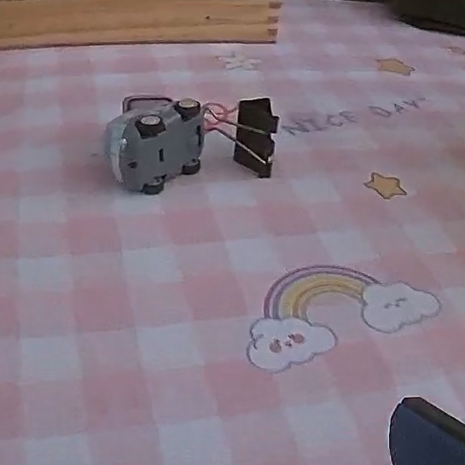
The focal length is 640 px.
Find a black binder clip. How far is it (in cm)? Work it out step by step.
Position in the image: (255, 137)
Edge pixels: (252, 171), (259, 98)
Size in the image = √((259 − 252)² + (171 − 98)²) = 73 px
True size ≈ 4.4 cm
Distance from the camera = focal length × true size / size in the image = 640 × 4.4 / 73 = 38.6 cm
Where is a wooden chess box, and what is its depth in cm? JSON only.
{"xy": [113, 5], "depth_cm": 50.1}
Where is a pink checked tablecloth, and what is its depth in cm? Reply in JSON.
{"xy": [206, 282], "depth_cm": 30.6}
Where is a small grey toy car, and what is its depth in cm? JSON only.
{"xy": [153, 143], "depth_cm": 34.3}
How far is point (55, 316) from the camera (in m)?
0.284
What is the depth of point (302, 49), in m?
0.538
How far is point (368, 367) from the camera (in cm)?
27.1
